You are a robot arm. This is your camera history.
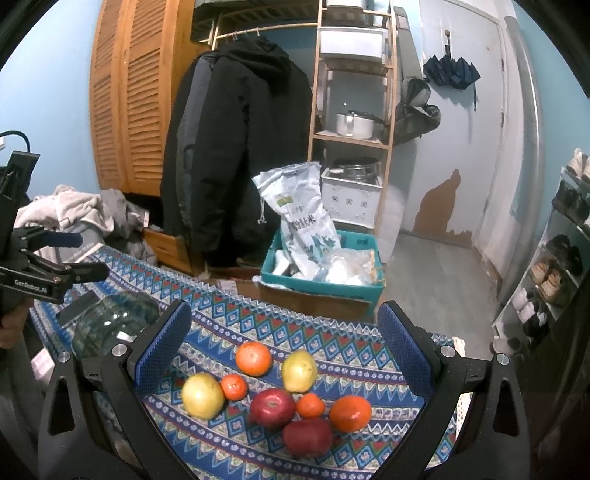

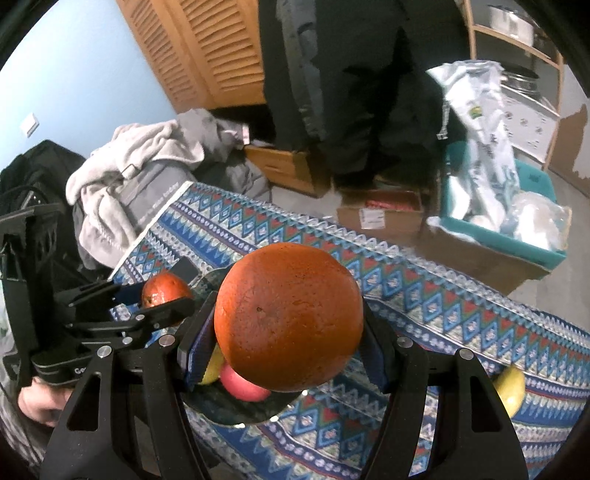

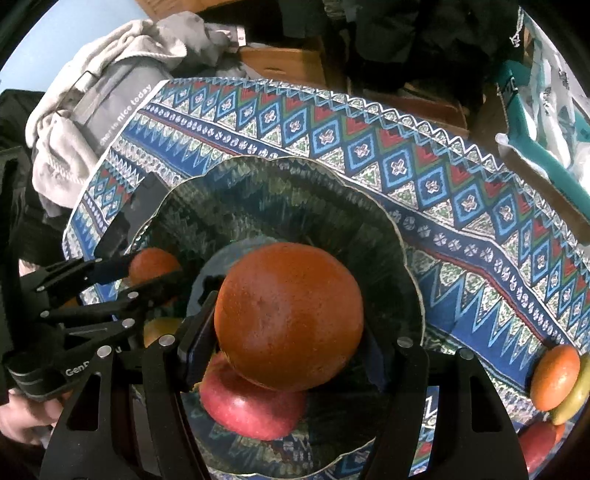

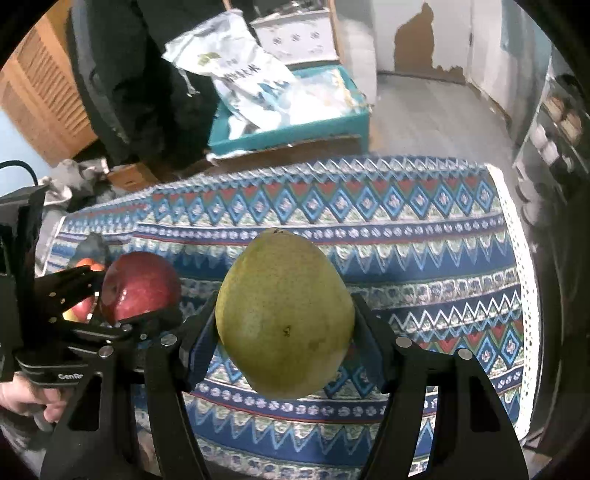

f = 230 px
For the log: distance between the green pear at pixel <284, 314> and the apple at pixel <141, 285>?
The 3D distance between the green pear at pixel <284, 314> and the apple at pixel <141, 285> comes to 125 mm.

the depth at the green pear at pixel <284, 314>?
The camera sees the green pear at pixel <284, 314> at a depth of 77 mm.

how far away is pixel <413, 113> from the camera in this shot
The range from the camera to pixel <413, 113> is 879 mm.

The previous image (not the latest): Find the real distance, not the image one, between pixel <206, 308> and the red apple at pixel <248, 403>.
Between pixel <206, 308> and the red apple at pixel <248, 403>, the distance is 57 mm.

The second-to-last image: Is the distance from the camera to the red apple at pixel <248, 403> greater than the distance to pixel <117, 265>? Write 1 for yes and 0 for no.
0

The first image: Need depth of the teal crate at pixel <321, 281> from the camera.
The teal crate at pixel <321, 281> has a depth from the camera of 637 mm.

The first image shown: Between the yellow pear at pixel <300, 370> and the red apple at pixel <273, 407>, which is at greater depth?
Checking the yellow pear at pixel <300, 370> against the red apple at pixel <273, 407>, the farther from the camera turns out to be the yellow pear.

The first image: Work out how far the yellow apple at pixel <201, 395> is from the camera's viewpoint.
The yellow apple at pixel <201, 395> lies at roughly 263 mm from the camera.

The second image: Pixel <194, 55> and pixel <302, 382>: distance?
The distance from pixel <194, 55> to pixel <302, 382> is 959 mm.

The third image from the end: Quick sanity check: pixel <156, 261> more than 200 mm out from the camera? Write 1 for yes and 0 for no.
1

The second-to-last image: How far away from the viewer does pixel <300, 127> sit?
The range from the camera to pixel <300, 127> is 210 mm.

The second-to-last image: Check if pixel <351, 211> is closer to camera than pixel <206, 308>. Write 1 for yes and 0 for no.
0

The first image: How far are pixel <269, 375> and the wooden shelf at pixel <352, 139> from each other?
The 3D distance between pixel <269, 375> and the wooden shelf at pixel <352, 139> comes to 750 mm.

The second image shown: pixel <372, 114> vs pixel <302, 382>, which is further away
Ranking pixel <372, 114> and pixel <302, 382> by depth, the farther comes out as pixel <372, 114>.

